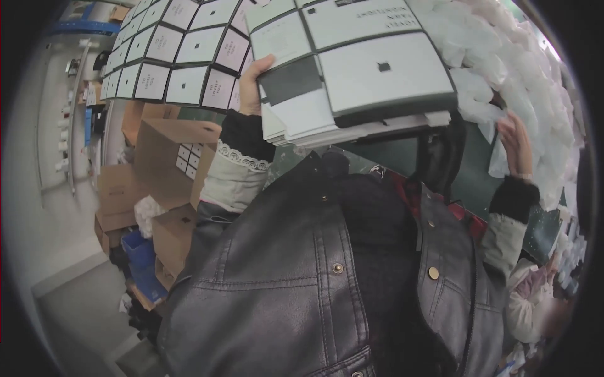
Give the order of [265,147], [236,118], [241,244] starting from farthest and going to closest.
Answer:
[265,147] → [236,118] → [241,244]

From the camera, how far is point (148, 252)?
1612 mm

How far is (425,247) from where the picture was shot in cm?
17.3

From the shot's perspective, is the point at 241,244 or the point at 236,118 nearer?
the point at 241,244

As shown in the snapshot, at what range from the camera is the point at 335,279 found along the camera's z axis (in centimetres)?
15.6

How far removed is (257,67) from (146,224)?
2.041 metres

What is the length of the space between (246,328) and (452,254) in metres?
0.233

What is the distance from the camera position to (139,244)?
1633mm

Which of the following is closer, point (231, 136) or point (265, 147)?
point (231, 136)

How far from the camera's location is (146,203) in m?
1.481

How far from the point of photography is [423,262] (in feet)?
0.512

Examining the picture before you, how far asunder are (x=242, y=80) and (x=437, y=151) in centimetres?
47.3

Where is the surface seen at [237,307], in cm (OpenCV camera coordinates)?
(-5.1, 9.7, 13.5)

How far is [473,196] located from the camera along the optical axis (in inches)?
16.61

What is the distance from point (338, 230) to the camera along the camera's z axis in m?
0.193

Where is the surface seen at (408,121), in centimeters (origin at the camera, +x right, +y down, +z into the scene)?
(13.6, -8.6, 20.2)

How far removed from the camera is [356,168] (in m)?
1.127

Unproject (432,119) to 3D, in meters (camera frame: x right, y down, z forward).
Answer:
(0.145, -0.078, 0.163)

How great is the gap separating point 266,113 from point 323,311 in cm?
22.8

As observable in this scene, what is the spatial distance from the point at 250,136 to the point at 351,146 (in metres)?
0.354

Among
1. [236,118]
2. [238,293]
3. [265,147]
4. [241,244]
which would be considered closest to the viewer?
[238,293]

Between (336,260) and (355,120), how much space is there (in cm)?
14.0

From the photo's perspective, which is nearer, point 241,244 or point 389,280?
point 389,280
